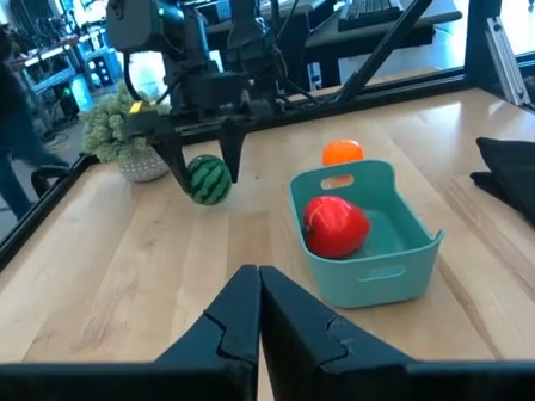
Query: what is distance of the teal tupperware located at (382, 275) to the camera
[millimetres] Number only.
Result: 284
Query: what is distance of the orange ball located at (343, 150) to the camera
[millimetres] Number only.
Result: 484
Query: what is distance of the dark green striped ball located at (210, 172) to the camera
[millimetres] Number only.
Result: 459
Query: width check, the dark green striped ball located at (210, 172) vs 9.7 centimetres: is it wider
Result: Nope.
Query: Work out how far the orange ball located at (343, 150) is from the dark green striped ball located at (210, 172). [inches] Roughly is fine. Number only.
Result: 7
